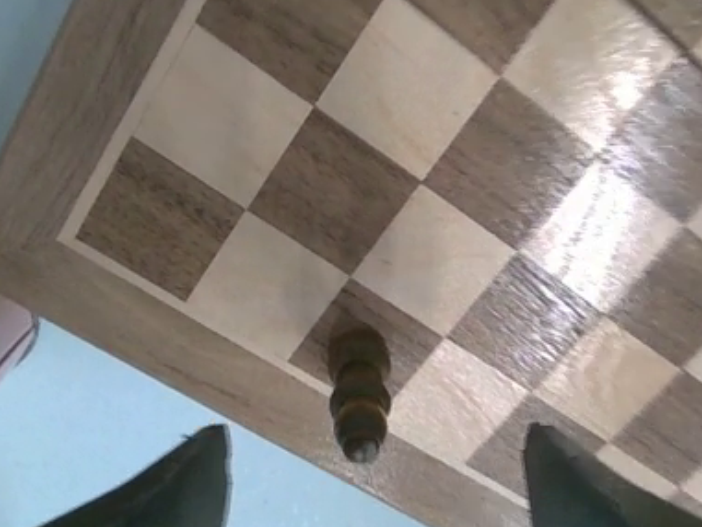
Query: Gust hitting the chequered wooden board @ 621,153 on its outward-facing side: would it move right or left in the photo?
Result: left
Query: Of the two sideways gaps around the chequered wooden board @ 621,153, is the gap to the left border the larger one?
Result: yes
